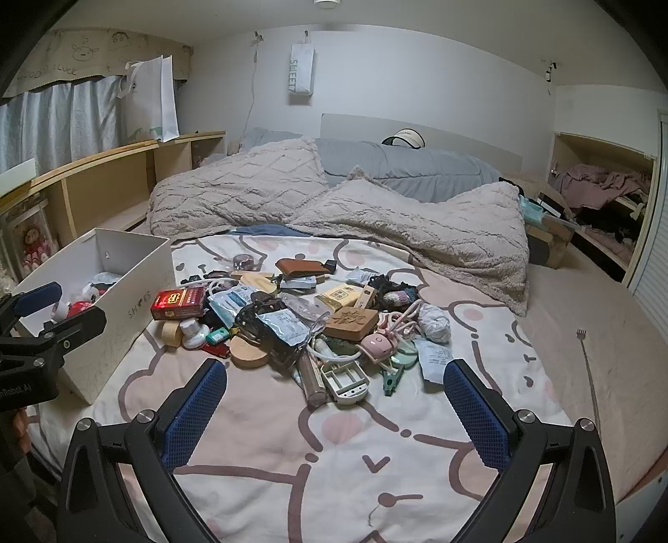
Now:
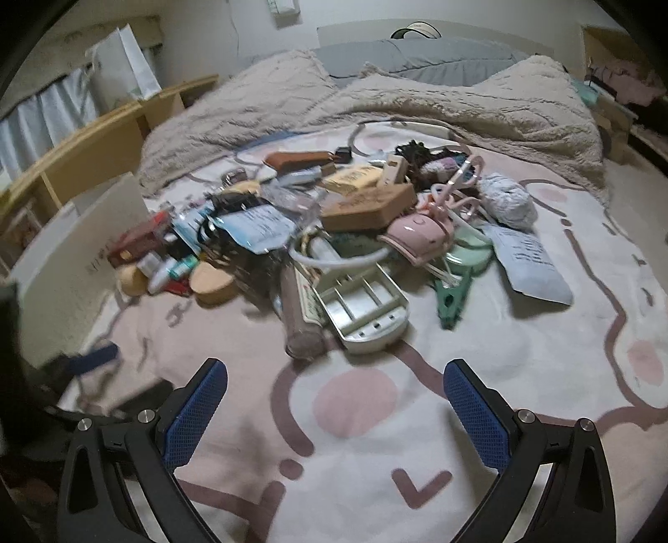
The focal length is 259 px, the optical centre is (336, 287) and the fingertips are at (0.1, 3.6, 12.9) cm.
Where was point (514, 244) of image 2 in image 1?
[431, 353]
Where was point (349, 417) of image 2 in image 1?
[339, 434]
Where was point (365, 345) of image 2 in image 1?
[347, 400]
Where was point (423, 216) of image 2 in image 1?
[381, 336]
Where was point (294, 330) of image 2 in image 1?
[312, 391]
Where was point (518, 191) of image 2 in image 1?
[442, 320]
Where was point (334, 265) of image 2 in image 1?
[331, 359]
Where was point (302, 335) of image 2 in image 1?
[316, 393]
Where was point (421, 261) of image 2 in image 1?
[377, 361]
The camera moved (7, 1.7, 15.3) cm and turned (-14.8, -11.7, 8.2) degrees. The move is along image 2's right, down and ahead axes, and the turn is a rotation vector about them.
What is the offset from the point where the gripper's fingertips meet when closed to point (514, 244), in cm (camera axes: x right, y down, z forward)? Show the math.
Same point in image 1: (431, 353)
Lens distortion: too large to triangulate
Depth ≈ 16.4 cm
Right of the camera ≈ 13.9 cm
Down from the camera ≈ -3.4 cm
Offset = (right, down, depth) − fingertips = (13.9, -3.4, 16.4) − (0.1, 3.6, 12.9) = (13.8, -7.0, 3.5) cm
If I closed now, would that point be between the fingertips? no
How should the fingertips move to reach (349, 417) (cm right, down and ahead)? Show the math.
Same point in image 1: (339, 434)
Lens distortion: too large to triangulate
Depth ≈ 12.7 cm
Right of the camera ≈ 0.7 cm
Down from the camera ≈ 7.0 cm
Offset = (right, down, depth) − fingertips = (0.7, 7.0, 12.7) − (0.1, 3.6, 12.9) = (0.6, 3.4, -0.2) cm
If I closed now, would that point be between the fingertips? no
